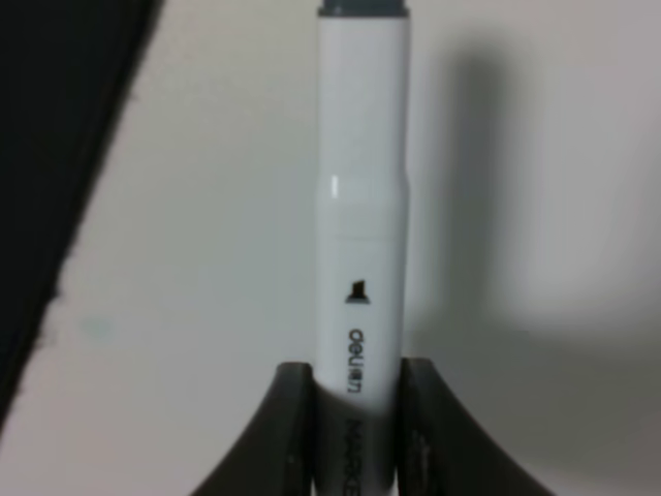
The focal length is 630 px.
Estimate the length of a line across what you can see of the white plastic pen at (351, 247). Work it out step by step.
Real size: about 1.4 cm
Opposite edges: (317, 247), (405, 248)
Apparent size = sqrt((405 - 317)^2 + (248 - 247)^2) = 88 px
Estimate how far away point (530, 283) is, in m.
0.160
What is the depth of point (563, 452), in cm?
18.2
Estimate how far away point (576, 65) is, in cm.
13.7
